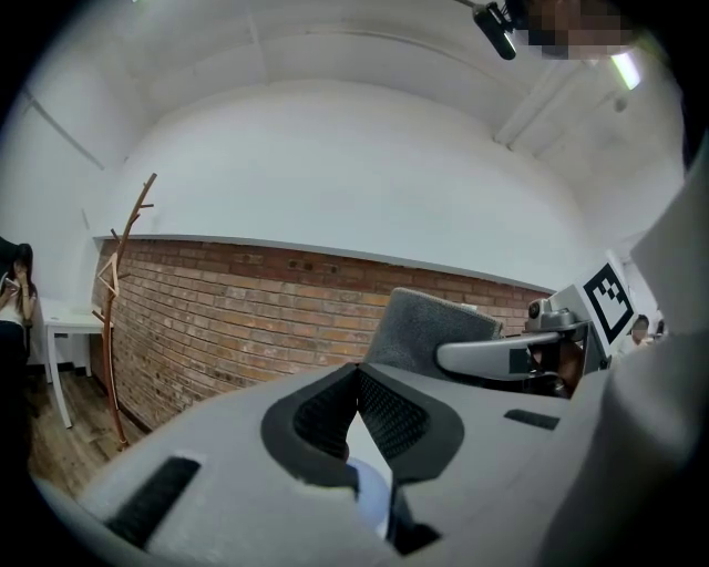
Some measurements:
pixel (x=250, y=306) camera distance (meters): 0.708
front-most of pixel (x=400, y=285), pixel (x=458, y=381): pixel (x=458, y=381)
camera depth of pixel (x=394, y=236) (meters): 0.668
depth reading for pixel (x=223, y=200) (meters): 0.641
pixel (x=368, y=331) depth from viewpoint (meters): 0.738
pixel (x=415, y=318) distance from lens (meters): 0.150
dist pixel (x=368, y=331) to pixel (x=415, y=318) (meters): 0.619
